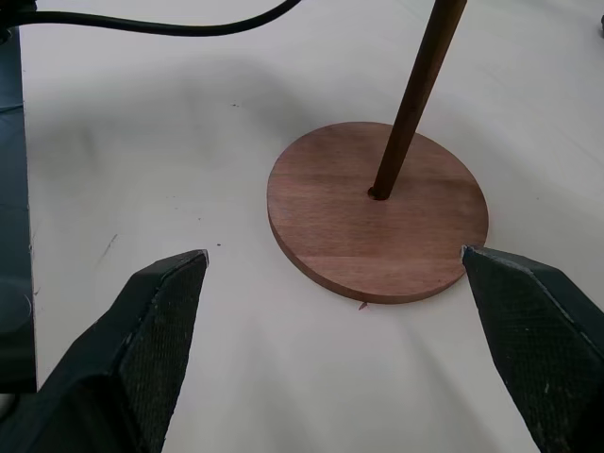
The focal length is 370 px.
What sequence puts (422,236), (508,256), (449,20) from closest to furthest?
(508,256) → (449,20) → (422,236)

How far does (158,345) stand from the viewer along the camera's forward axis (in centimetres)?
6.9

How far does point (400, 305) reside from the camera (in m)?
0.204

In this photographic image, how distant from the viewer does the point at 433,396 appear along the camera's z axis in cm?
17.5

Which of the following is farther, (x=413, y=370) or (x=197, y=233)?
(x=197, y=233)

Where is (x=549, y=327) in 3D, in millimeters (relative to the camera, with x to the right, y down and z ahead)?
(46, 18, 67)

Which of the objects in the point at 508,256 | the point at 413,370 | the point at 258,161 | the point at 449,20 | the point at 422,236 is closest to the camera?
the point at 508,256

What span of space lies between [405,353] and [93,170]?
0.226 meters

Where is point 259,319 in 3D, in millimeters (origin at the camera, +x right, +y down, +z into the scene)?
(-20, 48, 196)

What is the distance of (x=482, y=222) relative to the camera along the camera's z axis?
23.0cm

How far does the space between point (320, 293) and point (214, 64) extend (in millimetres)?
234

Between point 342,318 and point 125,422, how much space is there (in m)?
0.149

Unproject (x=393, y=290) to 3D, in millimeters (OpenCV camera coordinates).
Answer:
(51, 34, 200)

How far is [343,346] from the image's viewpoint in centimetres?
18.9

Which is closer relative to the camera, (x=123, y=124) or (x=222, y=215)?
(x=222, y=215)

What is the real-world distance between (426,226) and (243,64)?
0.717 feet

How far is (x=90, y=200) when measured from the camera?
23.6cm

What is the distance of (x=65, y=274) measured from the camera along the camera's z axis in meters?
0.205

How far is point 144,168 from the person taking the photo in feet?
0.832

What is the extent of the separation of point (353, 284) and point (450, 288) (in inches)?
2.28

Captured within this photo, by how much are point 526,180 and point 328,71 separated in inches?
7.26

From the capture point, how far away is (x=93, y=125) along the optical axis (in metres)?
0.275

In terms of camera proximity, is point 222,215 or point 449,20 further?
point 222,215
